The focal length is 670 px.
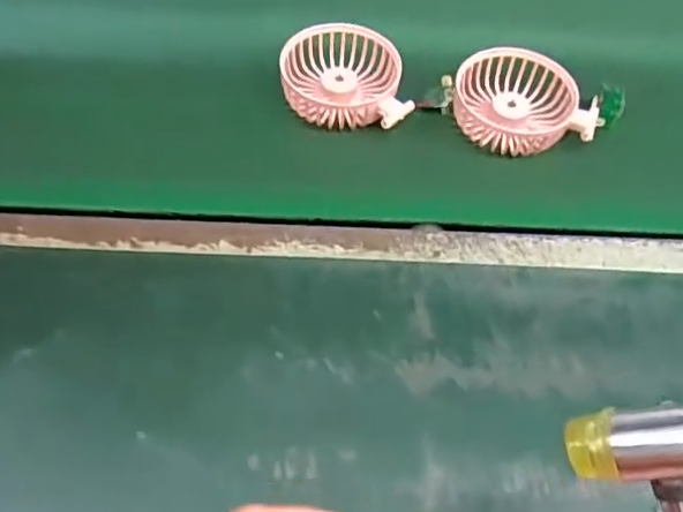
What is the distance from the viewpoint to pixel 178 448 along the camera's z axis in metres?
0.362

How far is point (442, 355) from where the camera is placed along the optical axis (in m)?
0.395

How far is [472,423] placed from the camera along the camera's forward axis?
37.4cm

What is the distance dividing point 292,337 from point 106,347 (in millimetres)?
107

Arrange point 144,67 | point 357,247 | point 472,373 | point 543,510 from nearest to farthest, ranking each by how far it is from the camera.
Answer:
point 543,510, point 472,373, point 357,247, point 144,67

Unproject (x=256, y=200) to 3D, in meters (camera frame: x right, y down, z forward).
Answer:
(-0.084, -0.056, 0.670)

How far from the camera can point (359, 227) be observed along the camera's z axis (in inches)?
17.41

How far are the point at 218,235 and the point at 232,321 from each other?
0.063 m

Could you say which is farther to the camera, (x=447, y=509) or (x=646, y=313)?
(x=646, y=313)

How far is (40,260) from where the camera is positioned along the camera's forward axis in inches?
16.50

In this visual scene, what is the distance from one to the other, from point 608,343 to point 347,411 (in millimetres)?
162

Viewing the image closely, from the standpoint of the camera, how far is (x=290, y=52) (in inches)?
20.01

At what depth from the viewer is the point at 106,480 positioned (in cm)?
35.1

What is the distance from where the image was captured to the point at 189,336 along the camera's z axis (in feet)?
1.302

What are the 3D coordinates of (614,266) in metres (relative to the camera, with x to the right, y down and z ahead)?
(0.176, 0.007, 0.435)

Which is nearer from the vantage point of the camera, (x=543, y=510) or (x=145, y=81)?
(x=543, y=510)

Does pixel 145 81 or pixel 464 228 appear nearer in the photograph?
pixel 464 228

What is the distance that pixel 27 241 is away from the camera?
423 millimetres

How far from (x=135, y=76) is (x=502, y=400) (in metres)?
0.429

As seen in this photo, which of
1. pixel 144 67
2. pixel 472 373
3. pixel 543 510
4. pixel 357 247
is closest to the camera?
pixel 543 510

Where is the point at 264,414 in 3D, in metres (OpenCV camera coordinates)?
(-0.042, 0.087, 0.371)

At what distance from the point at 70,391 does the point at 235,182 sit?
0.330 metres

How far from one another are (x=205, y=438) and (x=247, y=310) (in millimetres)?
79
